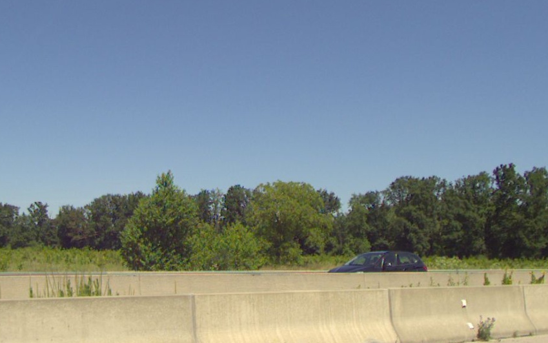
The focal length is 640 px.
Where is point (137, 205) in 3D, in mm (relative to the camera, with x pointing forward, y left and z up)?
(33600, 7358, -1733)

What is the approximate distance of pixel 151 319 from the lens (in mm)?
7161

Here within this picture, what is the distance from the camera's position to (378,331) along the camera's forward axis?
31.1 feet

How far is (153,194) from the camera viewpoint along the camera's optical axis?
110ft

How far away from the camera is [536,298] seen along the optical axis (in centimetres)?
1248

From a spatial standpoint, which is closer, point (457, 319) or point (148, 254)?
point (457, 319)

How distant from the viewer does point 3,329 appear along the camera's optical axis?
5.97m

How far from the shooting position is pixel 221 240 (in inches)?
1506

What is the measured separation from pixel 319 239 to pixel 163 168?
4742 cm

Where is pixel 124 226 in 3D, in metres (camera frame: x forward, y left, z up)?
(33.89, 8.10, -2.83)

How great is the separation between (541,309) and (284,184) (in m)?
67.5

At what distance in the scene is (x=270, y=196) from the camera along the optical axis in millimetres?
77322

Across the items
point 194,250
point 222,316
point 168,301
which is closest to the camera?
point 168,301

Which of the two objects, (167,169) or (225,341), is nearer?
(225,341)

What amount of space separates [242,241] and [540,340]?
2848 cm

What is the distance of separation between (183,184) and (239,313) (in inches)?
1091

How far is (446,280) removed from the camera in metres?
11.8

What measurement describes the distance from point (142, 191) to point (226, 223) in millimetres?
6396

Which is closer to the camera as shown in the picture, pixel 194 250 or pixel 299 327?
pixel 299 327

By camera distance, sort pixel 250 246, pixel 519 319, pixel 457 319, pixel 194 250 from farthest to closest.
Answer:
pixel 250 246 → pixel 194 250 → pixel 519 319 → pixel 457 319

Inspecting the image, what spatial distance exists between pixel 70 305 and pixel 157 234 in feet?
92.2

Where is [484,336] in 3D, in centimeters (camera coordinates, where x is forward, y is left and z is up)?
(1063, -325, -252)

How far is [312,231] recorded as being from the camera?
8002 centimetres
